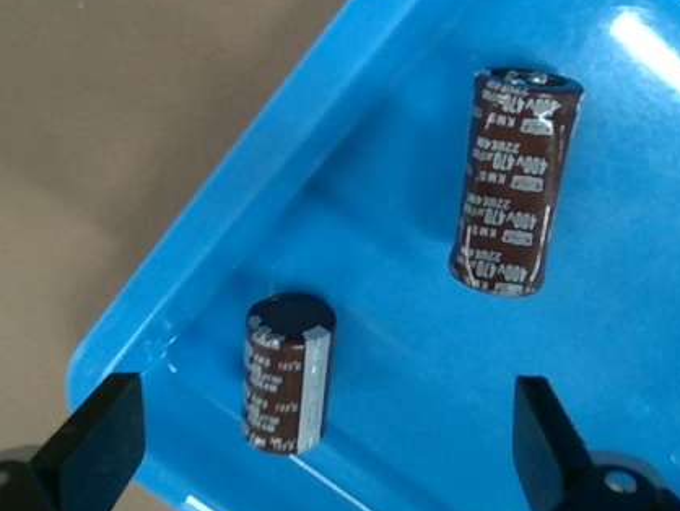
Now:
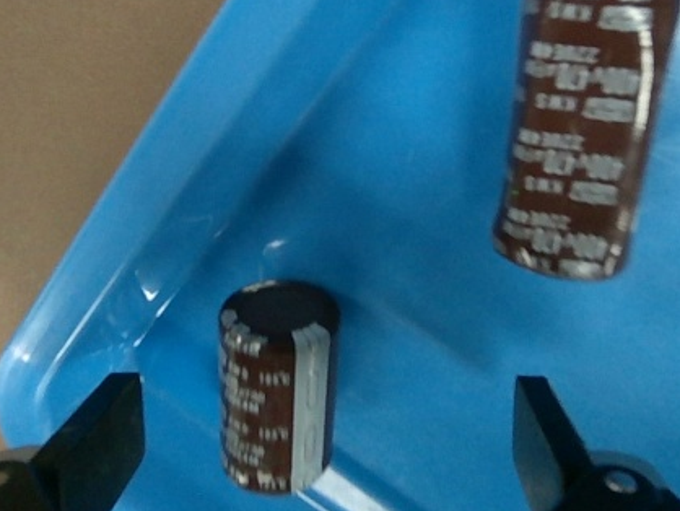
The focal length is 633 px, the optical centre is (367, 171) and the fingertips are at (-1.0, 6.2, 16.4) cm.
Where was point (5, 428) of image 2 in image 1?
[73, 403]
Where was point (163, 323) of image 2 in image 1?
[194, 325]
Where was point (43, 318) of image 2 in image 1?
[114, 318]
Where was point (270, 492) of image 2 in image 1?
[281, 452]
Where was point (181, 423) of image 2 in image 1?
[203, 404]
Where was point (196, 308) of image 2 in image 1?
[221, 314]
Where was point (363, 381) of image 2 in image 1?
[348, 370]
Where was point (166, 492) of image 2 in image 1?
[195, 455]
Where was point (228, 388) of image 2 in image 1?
[253, 373]
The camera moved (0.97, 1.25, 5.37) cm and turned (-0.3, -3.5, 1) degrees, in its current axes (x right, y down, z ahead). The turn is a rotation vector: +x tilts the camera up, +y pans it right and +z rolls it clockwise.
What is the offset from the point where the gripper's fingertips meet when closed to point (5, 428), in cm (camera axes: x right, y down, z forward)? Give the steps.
In image 1: (73, 403)
Lens distortion: small
Corrected for the turn = (73, 403) rotated by (0.3, 3.5, -1) degrees = (123, 398)
Shift in x = 123 - 5 = 118 px
Pixels from centre = 123 - 367 = -244 px
Depth = (focal length × move right - pixels from centre × move ahead) / shift = (633 × 0.97 - (-244) × 5.37) / 118 = (614.01 - (-1310.28)) / 118 = 1924.29 / 118 = 16.3 cm
Right of the camera ≈ -9.5 cm
Down from the camera ≈ 6.7 cm
Offset = (right, down, depth) - fingertips = (-9.5, 6.7, 16.3) - (-1.0, 6.2, 16.4) = (-8.5, 0.5, -0.1) cm
Would closing now pinch that exact spot? no
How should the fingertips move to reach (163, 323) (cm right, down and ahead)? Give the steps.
In image 1: (194, 325)
Lens distortion: small
Corrected for the turn = (194, 325) rotated by (0.3, 3.5, -1) degrees = (238, 322)
Shift in x = 238 - 163 = 75 px
Pixels from centre = 238 - 367 = -129 px
Depth = (focal length × move right - pixels from centre × move ahead) / shift = (633 × 0.97 - (-129) × 5.37) / 75 = (614.01 - (-692.73)) / 75 = 1306.74 / 75 = 17.4 cm
Right of the camera = (x - centre x) × depth / focal length = (163 - 367) × 17.4 / 633 = -5.6 cm
Down from the camera = (y - centre y) × depth / focal length = (323 - 171) × 17.4 / 633 = 4.2 cm
Offset = (right, down, depth) - fingertips = (-5.6, 4.2, 17.4) - (-1.0, 6.2, 16.4) = (-4.6, -2.0, 1.0) cm
Would closing now pinch that exact spot? no
